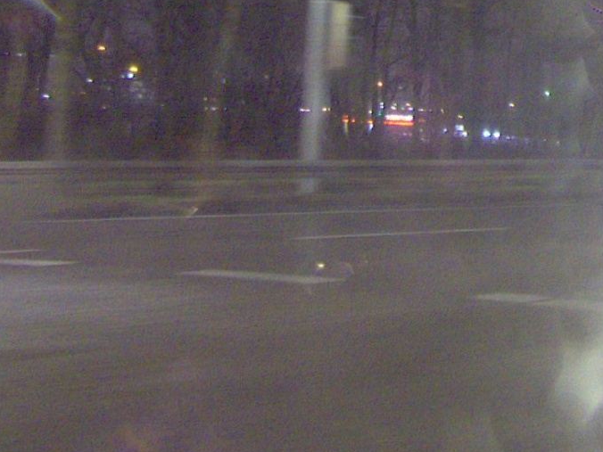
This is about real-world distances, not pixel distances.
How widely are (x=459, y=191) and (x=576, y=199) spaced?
103 inches

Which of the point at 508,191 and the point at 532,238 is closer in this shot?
the point at 532,238

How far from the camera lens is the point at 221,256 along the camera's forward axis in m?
9.34

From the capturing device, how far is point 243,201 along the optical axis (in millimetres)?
14785

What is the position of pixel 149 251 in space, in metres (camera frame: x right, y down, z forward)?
(-1.52, 0.24, 9.78)

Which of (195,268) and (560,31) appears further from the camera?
(560,31)

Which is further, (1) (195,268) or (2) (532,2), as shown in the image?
(2) (532,2)

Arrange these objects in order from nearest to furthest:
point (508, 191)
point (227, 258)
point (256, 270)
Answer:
point (256, 270)
point (227, 258)
point (508, 191)

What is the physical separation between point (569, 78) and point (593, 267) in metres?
14.3

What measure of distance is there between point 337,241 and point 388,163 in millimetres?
6075

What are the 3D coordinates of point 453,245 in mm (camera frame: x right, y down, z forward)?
(1684, 223, 9731)

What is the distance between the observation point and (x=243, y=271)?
8448 mm

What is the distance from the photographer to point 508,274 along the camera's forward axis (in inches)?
314

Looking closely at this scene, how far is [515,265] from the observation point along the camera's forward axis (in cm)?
848

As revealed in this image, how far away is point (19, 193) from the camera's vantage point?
14514 mm

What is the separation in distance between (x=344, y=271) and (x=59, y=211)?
683cm

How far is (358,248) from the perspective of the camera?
9694 millimetres

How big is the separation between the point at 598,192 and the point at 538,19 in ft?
18.0

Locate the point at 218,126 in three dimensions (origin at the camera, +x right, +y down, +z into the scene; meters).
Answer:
(-1.71, -2.06, 19.50)

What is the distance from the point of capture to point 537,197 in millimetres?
16263

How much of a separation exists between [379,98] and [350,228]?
1224 inches

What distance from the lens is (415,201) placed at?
15.6 metres

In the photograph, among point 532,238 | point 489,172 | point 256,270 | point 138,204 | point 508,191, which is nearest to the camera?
point 256,270
